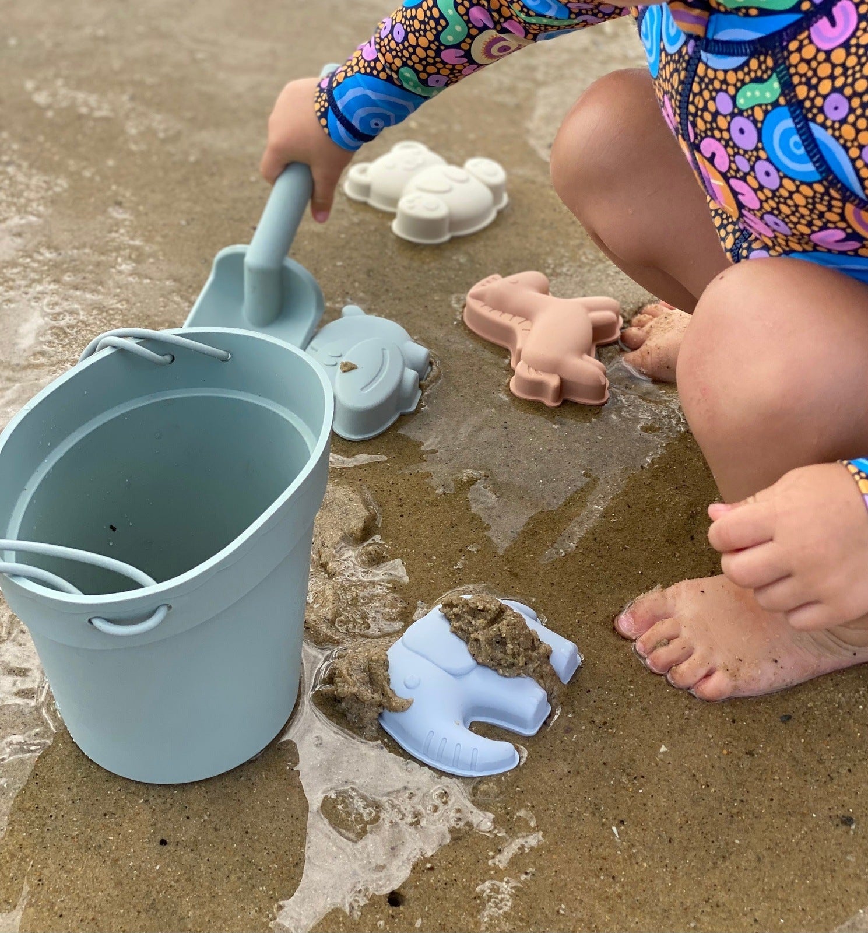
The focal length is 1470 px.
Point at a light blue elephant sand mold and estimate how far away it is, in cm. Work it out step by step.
Position in the image: (465, 697)
Endpoints: (379, 716), (577, 669)
Size in pixels = sqrt((577 - 379)**2 + (716 - 669)**2) = 204 px
True size ~ 9.8 cm
Depth = focal length * true size / size in pixels = 1470 * 9.8 / 204 = 70.6 cm
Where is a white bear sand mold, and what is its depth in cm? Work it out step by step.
Position in the image: (430, 192)
Endpoints: (346, 181), (508, 202)
Size in pixels = sqrt((508 - 346)**2 + (202 - 181)**2) = 163 px
True size ~ 11.3 cm
Depth = focal length * true size / size in pixels = 1470 * 11.3 / 163 = 101.9 cm
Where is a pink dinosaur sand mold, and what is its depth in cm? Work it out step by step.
Position in the image: (547, 337)
Endpoints: (474, 287), (608, 382)
Size in pixels = sqrt((608 - 474)**2 + (382 - 287)**2) = 164 px
True size ~ 9.9 cm
Depth = focal length * true size / size in pixels = 1470 * 9.9 / 164 = 88.7 cm
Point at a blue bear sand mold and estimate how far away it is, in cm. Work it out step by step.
Position in the image: (369, 371)
Endpoints: (351, 304), (384, 430)
Size in pixels = sqrt((384 - 351)**2 + (430 - 304)**2) = 130 px
True size ~ 7.5 cm
Depth = focal length * true size / size in pixels = 1470 * 7.5 / 130 = 84.8 cm
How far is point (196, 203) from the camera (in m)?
1.031
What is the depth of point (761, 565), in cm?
63.4
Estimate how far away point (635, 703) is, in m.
0.721
